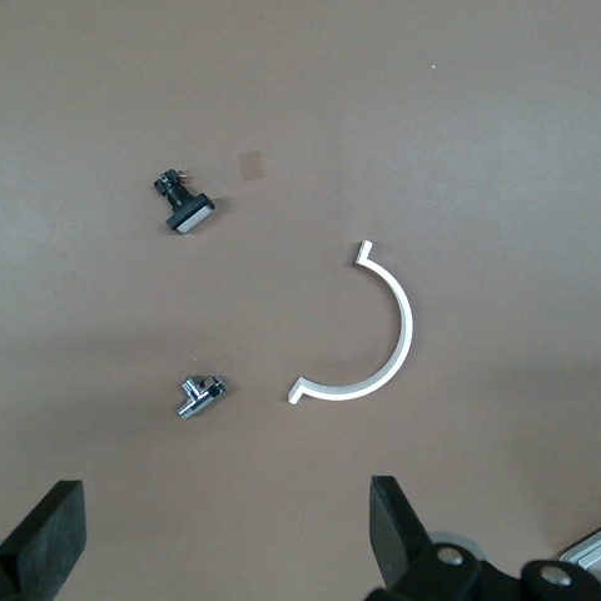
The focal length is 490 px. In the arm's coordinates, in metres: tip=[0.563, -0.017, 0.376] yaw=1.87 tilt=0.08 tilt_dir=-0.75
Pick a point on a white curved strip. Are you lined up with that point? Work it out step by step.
White curved strip: pixel (304, 387)
Going straight down, the gripper lands at: (275, 317)
Error right in the image ≈ 0.031 m
Error up in the image ≈ -0.076 m
Image right, in the arm's axes = (cos(yaw), sin(yaw)) = (cos(1.87), sin(1.87)) = (-0.295, 0.956)
Image up, in the arm's axes = (-sin(yaw), cos(yaw)) = (-0.956, -0.295)
Move = error right · image right + error up · image up = 0.031 · (-0.295, 0.956) + (-0.076) · (-0.956, -0.295) = (0.064, 0.052) m
Goal = tip + move = (0.563, -0.017) + (0.064, 0.052) = (0.627, 0.035) m
Distance to move = √(0.064² + 0.052²) = 0.082 m
Lined up (within 0.02 m)? 0.082 ≥ 0.02, so no
